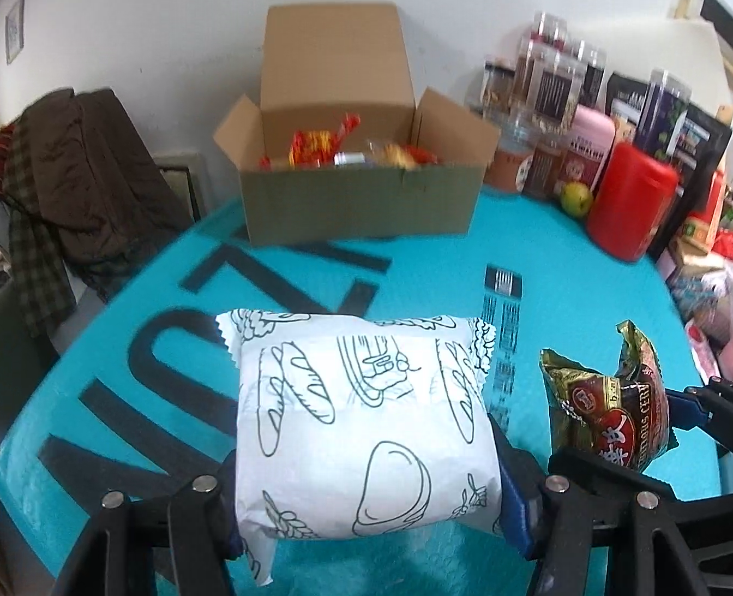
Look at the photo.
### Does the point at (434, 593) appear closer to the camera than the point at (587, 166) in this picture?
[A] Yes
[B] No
A

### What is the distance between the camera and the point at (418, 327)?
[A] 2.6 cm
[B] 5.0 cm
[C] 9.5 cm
C

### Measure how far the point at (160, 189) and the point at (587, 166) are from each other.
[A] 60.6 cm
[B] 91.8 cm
B

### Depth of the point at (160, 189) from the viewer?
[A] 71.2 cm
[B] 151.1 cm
A

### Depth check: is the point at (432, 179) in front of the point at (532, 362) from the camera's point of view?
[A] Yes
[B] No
B

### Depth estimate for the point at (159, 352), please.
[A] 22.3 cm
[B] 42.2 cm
A

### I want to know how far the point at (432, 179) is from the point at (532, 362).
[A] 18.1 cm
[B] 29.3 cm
A

